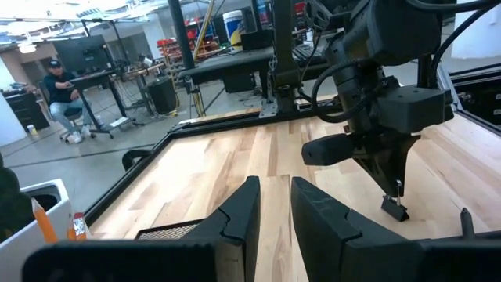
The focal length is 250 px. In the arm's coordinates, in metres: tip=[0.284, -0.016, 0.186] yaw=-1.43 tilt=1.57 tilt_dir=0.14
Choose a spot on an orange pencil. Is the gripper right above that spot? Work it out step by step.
Orange pencil: at (39, 212)
Where the gripper would land: below the image
Gap right in the image ~ -0.202 m
Gap up in the image ~ 0.084 m
Image right, in the arm's axes = (cos(yaw), sin(yaw)) = (cos(-1.43), sin(-1.43)) = (0.140, -0.990)
Image up, in the arm's axes = (-sin(yaw), cos(yaw)) = (0.990, 0.140)
Move = gap right * image right + gap up * image up = -0.202 * (0.140, -0.990) + 0.084 * (0.990, 0.140) = (0.055, 0.212) m
Target = tip + move = (0.284, -0.016) + (0.055, 0.212) = (0.339, 0.196) m
Distance to move = sqrt(0.055**2 + 0.212**2) = 0.219 m
Lined up (within 0.02 m)? 0.219 >= 0.02, so no
